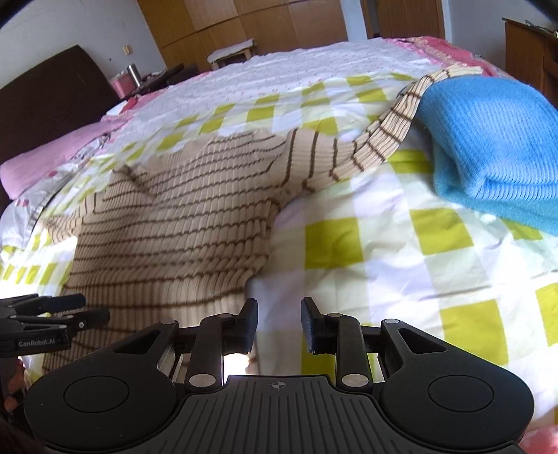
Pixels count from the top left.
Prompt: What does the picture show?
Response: A striped long-sleeved garment lies spread on a checked bed cover beside a folded blue cloth, with black gripper parts in the foreground.

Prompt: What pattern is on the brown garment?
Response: It has narrow dark stripes on a tan background.

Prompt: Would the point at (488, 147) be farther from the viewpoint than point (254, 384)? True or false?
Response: True.

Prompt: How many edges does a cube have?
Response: Twelve edges

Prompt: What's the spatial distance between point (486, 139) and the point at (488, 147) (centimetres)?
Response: Straight line: 0.8 cm.

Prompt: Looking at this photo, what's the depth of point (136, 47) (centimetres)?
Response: 151.1 cm, roughly.

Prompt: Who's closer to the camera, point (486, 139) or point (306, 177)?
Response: Point (486, 139).

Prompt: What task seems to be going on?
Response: Someone seems to be folding clothes on a bed using a gripper.

